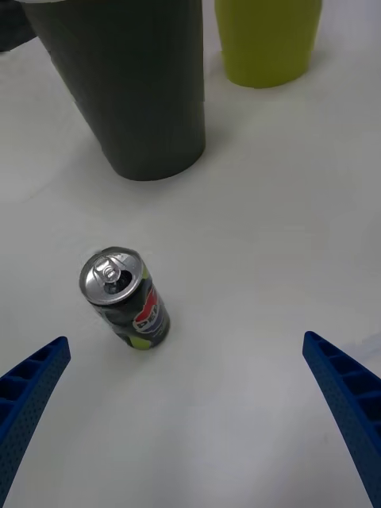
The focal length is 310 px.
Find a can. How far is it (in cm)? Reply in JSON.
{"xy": [128, 298], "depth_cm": 23.2}
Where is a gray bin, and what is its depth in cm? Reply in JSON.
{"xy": [128, 88], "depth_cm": 33.9}
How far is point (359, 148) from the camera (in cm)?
42.6
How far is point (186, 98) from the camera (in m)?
0.38
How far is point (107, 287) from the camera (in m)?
0.24
